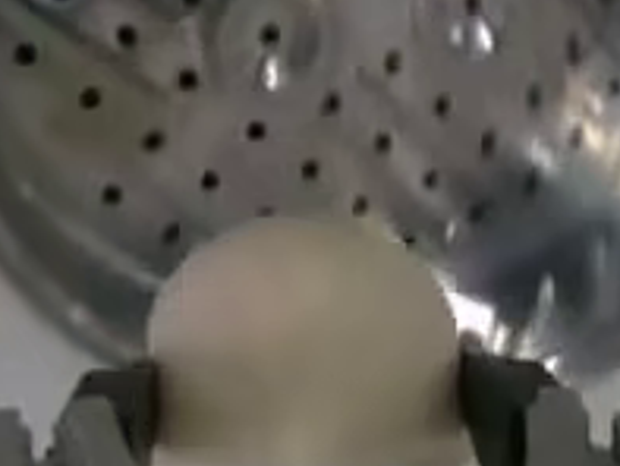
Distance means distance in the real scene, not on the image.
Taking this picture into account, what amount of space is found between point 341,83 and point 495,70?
57 millimetres

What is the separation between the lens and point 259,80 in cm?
34.2

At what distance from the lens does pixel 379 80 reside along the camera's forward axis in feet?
1.161

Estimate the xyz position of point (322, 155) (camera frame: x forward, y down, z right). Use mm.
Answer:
(357, -27, 4)

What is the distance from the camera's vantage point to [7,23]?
30.8 centimetres

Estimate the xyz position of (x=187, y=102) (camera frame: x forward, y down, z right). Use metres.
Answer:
(0.337, -0.043, -0.040)

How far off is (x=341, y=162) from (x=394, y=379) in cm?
14.3

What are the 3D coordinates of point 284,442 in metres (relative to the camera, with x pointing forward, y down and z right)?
(0.223, 0.044, -0.006)

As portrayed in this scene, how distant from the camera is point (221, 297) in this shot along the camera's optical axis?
0.751ft

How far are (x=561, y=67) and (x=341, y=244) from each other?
6.79 inches

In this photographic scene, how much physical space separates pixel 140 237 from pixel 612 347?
155 mm

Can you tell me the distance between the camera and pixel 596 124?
0.384 metres

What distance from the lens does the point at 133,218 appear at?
0.346m

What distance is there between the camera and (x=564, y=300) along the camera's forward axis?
1.111ft

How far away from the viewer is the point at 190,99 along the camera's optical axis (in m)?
0.337

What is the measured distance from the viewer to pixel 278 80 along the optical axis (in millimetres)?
344
